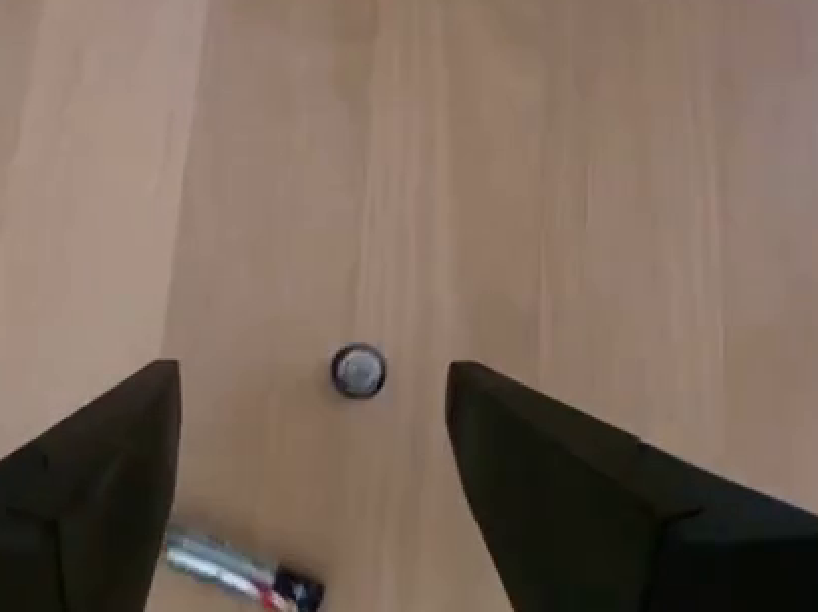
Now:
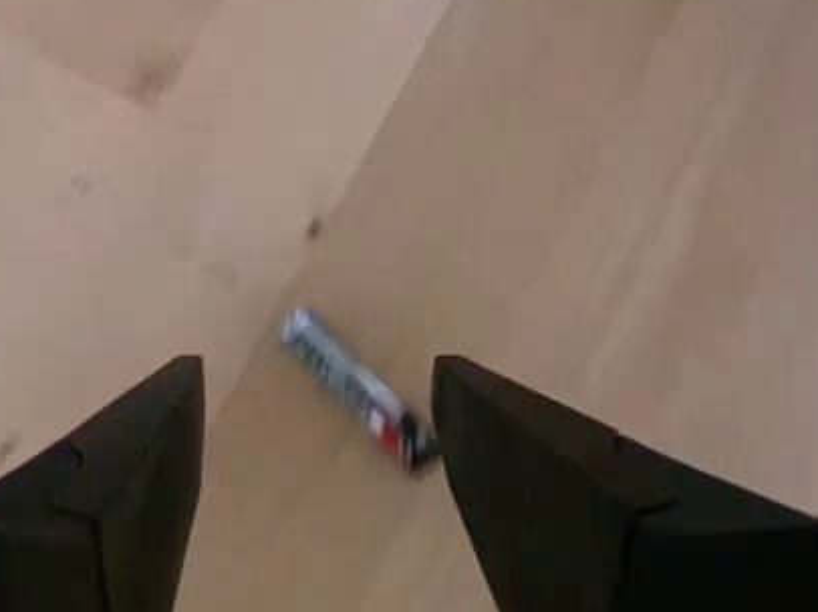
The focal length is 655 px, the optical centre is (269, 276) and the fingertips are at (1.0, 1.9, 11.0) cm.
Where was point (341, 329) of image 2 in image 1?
[195, 520]
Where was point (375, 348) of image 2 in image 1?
[231, 525]
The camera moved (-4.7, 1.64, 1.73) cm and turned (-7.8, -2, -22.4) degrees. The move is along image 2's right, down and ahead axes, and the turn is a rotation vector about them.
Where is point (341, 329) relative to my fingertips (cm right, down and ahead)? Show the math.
Match in image 1: (195, 520)
Lens distortion: small
Without the rotation = (195, 520) rotated by (7.8, 2, 22.4) degrees = (153, 384)
Disparity in x = 153 - 341 = -188 px
Pixels from centre = 153 - 269 = -116 px
Depth = (focal length × move right - pixels from centre × move ahead) / disparity = (655 × (-4.7) - (-116) × 1.73) / (-188) = (-3078.5 - (-200.68)) / (-188) = -2877.82 / (-188) = 15.3 cm
Right of the camera = (x - centre x) × depth / focal length = (341 - 269) × 15.3 / 655 = 1.7 cm
Down from the camera = (y - centre y) × depth / focal length = (329 - 276) × 15.3 / 655 = 1.2 cm
From the fingertips = (right, down, depth) - fingertips = (1.7, 1.2, 15.3) - (1.0, 1.9, 11.0) = (0.7, -0.7, 4.3) cm
Between the fingers? no
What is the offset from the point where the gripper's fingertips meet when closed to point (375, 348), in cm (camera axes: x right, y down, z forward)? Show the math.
Match in image 1: (231, 525)
Lens distortion: small
Without the rotation = (231, 525) rotated by (7.8, 2, 22.4) degrees = (183, 402)
Disparity in x = 183 - 375 = -192 px
Pixels from centre = 183 - 269 = -86 px
Depth = (focal length × move right - pixels from centre × move ahead) / disparity = (655 × (-4.7) - (-86) × 1.73) / (-192) = (-3078.5 - (-148.78)) / (-192) = -2929.72 / (-192) = 15.3 cm
Right of the camera = (x - centre x) × depth / focal length = (375 - 269) × 15.3 / 655 = 2.5 cm
Down from the camera = (y - centre y) × depth / focal length = (348 - 276) × 15.3 / 655 = 1.7 cm
From the fingertips = (right, down, depth) - fingertips = (2.5, 1.7, 15.3) - (1.0, 1.9, 11.0) = (1.5, -0.2, 4.3) cm
Between the fingers? no
